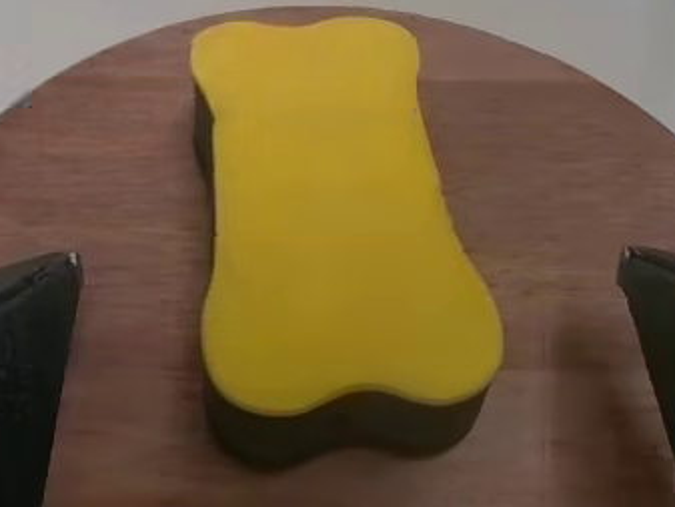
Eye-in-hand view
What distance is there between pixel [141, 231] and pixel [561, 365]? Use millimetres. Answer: 64 mm.
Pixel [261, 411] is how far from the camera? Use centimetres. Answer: 8.7 cm.
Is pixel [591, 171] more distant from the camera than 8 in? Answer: No.
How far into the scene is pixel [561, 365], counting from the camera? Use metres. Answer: 0.112 m.
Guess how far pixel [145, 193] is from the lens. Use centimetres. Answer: 12.5 cm.
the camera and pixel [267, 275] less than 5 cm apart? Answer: No.
